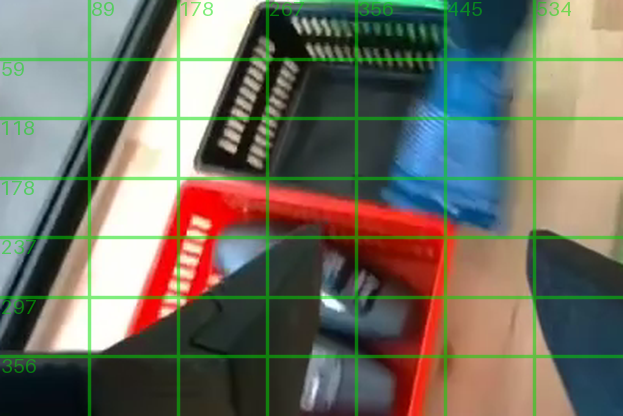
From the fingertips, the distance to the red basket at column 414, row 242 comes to 14.0 cm.
